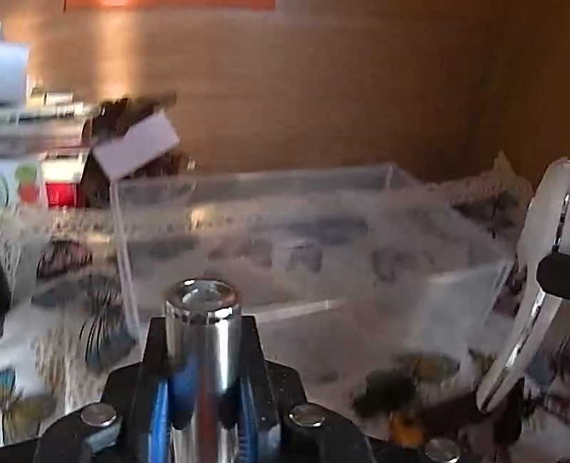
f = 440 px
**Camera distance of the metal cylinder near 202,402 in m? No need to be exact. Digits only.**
0.09

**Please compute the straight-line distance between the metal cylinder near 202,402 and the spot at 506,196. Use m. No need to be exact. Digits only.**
0.54

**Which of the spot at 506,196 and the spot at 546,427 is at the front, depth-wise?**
spot at 546,427

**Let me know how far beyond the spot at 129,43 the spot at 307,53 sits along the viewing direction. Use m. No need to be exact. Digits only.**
0.08

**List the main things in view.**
In view are a shiny metal cylinder held in a black gripper, a clear plastic box, a butterfly-patterned cloth with lace trim, a whitish curved object at the right, and a pile of assorted items at the left, all before a wooden panel.

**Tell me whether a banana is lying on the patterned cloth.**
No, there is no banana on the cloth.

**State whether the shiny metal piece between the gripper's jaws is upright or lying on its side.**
Standing upright

